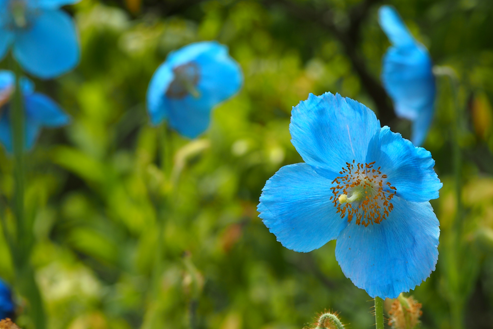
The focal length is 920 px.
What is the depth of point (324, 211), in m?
0.386
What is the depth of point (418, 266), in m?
0.362
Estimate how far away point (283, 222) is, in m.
0.376
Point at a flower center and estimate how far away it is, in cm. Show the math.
Location: (362, 193)
Opposite edges: (342, 169), (384, 218)
Apparent size = sqrt((384 - 342)**2 + (218 - 169)**2) = 65 px
True size ~ 2.7 cm
Depth = focal length * true size / apparent size = 920 * 2.7 / 65 = 38.2 cm
